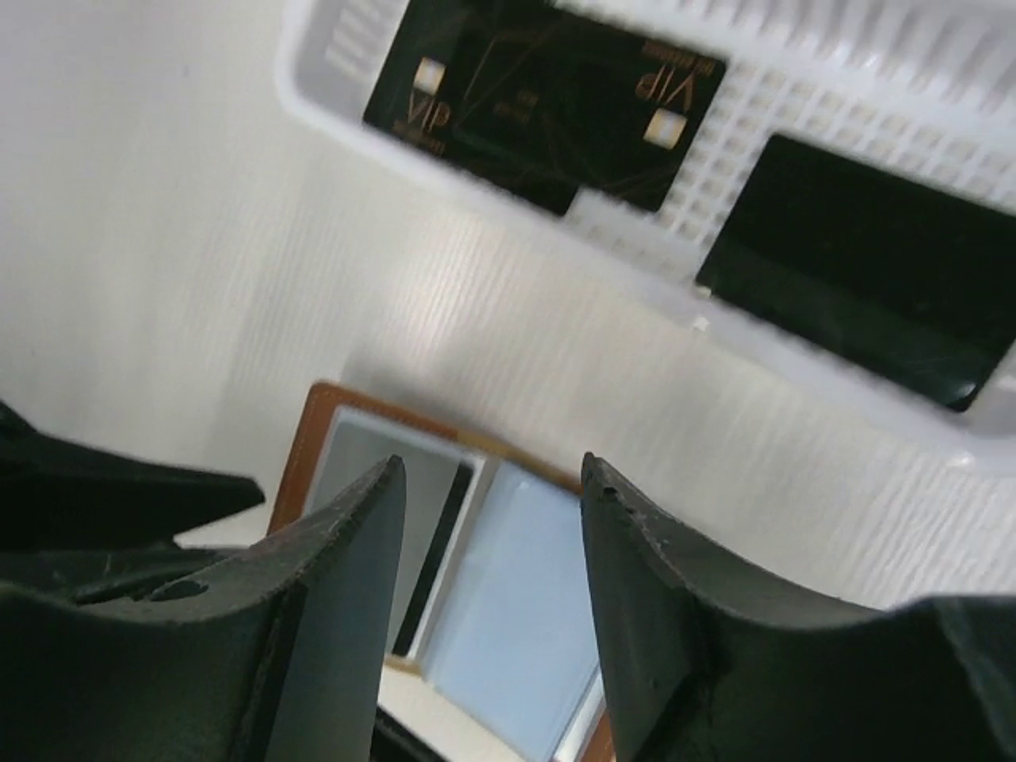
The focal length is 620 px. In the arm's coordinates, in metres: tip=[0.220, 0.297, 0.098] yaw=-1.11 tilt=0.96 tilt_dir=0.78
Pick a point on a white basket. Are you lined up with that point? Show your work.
White basket: pixel (635, 238)
Going straight down, the gripper lands at: (591, 447)
Error right in the picture ≈ 0.016 m
Error up in the picture ≈ 0.073 m
Picture right, in the arm's axes = (cos(yaw), sin(yaw)) = (cos(-1.11), sin(-1.11)) = (0.445, -0.896)
Picture up, in the arm's axes = (-sin(yaw), cos(yaw)) = (0.896, 0.445)
Move = error right × picture right + error up × picture up = 0.016 × (0.445, -0.896) + 0.073 × (0.896, 0.445) = (0.073, 0.018) m
Target = tip + move = (0.220, 0.297) + (0.073, 0.018) = (0.293, 0.315) m
Length of the move = √(0.073² + 0.018²) = 0.075 m
Lined up (within 0.02 m)? 0.075 ≥ 0.02, so no
